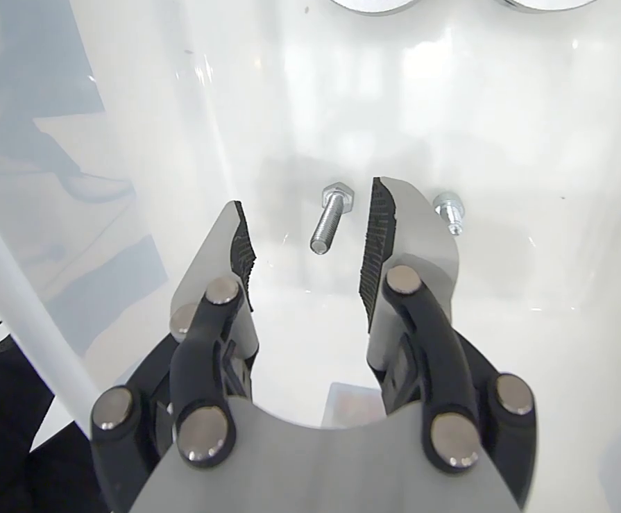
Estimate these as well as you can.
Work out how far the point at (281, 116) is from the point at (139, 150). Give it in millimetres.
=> 76 millimetres
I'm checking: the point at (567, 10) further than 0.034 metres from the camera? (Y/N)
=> Y
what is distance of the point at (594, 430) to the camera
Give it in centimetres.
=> 20.3 centimetres
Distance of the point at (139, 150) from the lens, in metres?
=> 0.163 metres
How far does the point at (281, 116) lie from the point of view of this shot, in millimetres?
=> 136 millimetres
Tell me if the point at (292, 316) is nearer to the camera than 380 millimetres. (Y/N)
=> Y
